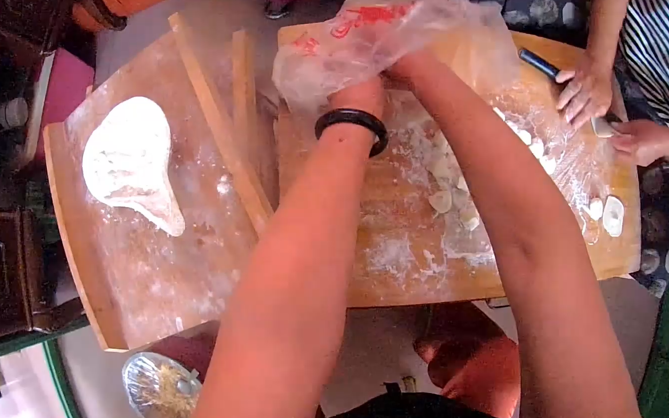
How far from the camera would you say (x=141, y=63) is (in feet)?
1.152

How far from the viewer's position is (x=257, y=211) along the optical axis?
0.293 metres

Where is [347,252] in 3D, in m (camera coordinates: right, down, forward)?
(0.010, 0.033, 0.230)

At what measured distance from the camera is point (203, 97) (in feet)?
0.993

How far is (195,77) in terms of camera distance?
1.000 ft

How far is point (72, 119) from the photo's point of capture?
0.349 metres

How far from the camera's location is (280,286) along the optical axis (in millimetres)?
194

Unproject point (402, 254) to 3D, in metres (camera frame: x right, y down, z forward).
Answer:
(0.093, 0.060, 0.408)

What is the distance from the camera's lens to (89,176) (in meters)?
0.274

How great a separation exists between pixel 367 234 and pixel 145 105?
0.322 meters

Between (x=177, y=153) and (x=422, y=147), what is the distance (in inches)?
12.69

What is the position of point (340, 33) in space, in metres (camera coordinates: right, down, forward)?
(0.011, -0.194, 0.302)

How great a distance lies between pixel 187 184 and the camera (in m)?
0.339

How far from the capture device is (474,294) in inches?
15.75

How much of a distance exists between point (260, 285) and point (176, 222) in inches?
6.57
